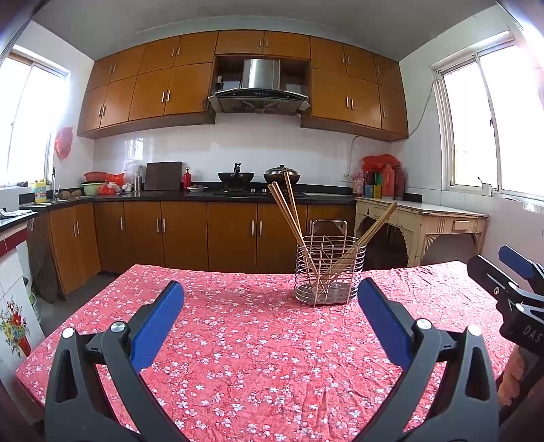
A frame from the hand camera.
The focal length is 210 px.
The distance between the lens and the point at <358, 158> is 6.9 feet.
Measured from the camera, the point at <125, 244> is 4.8 feet away.
distance from the point at <241, 190> to the point at <271, 121> is roughly 2.7 feet
